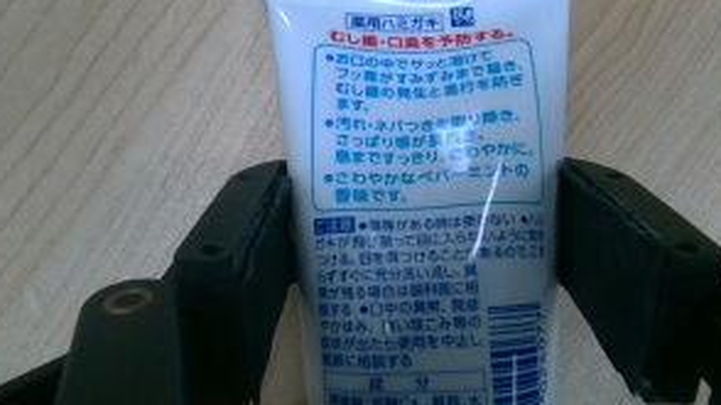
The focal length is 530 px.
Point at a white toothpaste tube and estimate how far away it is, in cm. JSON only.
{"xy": [415, 158], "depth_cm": 9.5}
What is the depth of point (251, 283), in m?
0.07
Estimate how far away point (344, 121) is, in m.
0.09
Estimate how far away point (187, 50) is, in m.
0.11
